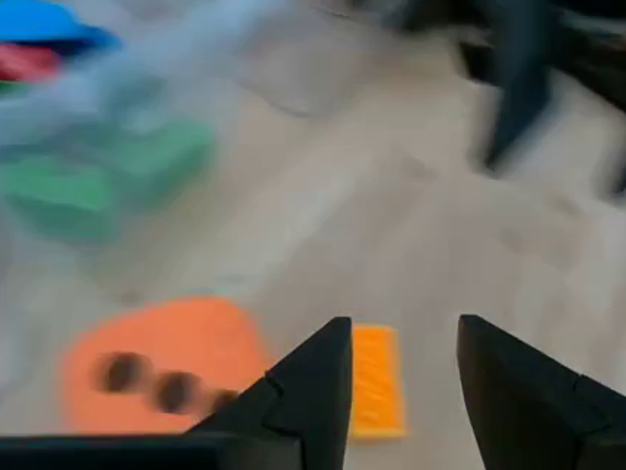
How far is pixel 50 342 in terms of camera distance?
26.6cm

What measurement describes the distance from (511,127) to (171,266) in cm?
21.9

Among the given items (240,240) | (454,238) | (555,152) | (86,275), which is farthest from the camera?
(555,152)

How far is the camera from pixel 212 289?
0.993 feet

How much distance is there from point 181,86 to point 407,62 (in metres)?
0.230

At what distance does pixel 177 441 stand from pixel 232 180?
324 millimetres

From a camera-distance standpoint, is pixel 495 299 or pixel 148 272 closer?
pixel 148 272

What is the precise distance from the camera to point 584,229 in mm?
415

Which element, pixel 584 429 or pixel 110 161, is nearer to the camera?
pixel 584 429

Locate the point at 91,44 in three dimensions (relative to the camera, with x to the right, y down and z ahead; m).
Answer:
(-0.153, -0.132, 0.345)

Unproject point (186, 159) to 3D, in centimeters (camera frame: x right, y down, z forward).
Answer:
(-8.4, -5.0, 32.8)

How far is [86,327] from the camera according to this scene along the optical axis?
275mm

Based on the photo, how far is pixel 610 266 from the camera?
15.67 inches

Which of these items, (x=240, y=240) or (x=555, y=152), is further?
(x=555, y=152)

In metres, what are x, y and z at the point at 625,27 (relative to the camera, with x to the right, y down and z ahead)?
(0.125, -0.084, 0.179)

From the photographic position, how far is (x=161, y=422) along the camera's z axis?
18.1cm

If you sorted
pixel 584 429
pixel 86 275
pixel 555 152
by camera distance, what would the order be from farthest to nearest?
pixel 555 152 → pixel 86 275 → pixel 584 429

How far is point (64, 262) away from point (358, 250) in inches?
7.33

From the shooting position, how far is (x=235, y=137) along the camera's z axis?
37.4cm

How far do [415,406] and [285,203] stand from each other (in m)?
0.167

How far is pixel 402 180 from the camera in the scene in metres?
0.392

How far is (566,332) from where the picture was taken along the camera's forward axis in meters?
0.349

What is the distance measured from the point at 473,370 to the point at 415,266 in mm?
263
